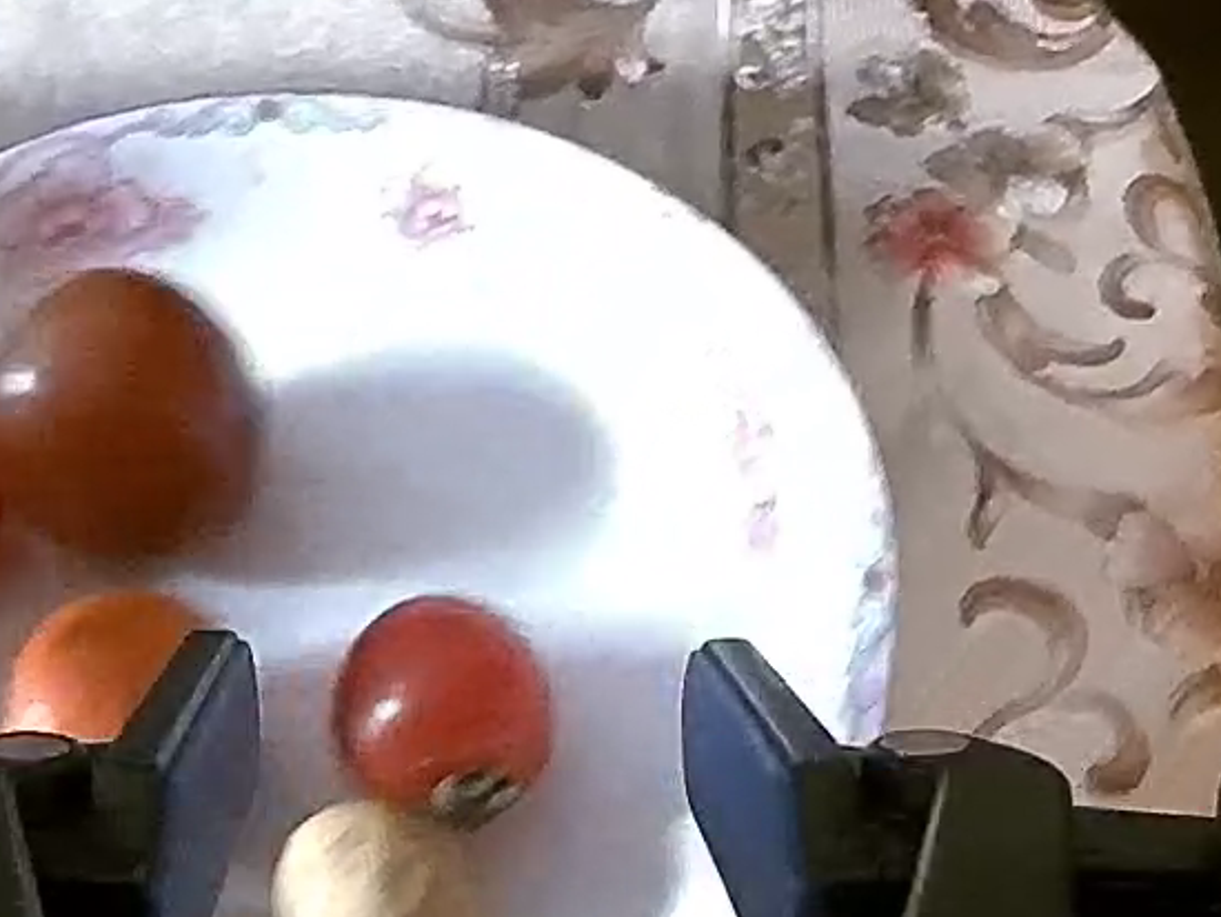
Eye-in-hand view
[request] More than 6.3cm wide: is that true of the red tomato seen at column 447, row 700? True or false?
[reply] False
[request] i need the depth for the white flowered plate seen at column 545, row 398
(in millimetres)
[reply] Approximately 233mm
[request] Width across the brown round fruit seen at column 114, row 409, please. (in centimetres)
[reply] Approximately 3.8cm
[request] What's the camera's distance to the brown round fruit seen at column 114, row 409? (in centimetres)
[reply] Approximately 20.5cm
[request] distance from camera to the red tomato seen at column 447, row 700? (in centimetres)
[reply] Approximately 18.5cm
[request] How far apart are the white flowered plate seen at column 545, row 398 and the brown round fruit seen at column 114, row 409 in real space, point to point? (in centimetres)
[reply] Approximately 6.2cm
